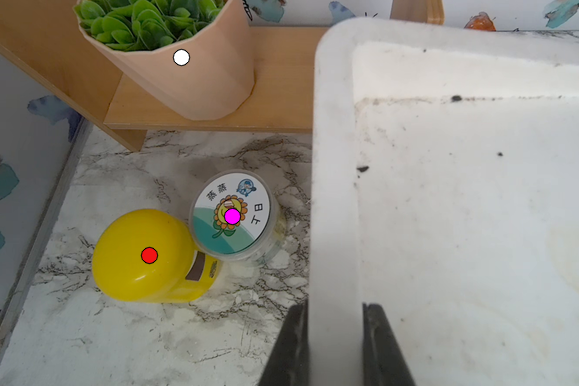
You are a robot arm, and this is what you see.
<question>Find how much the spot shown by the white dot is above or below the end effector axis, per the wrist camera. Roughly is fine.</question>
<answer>45 mm up in the tool frame.</answer>
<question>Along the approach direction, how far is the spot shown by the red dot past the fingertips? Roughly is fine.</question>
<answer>The spot shown by the red dot is 118 mm ahead.</answer>
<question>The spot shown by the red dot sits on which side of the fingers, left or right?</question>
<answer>Left, I think.</answer>
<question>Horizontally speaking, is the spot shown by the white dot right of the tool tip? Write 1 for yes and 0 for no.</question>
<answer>0</answer>
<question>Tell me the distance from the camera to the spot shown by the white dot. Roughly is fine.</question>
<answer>Roughly 231 mm from the viewpoint.</answer>
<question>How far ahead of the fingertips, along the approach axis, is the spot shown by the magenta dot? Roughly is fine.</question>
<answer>Still 162 mm.</answer>
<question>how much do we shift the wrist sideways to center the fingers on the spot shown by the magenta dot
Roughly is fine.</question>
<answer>Maybe 94 mm left.</answer>
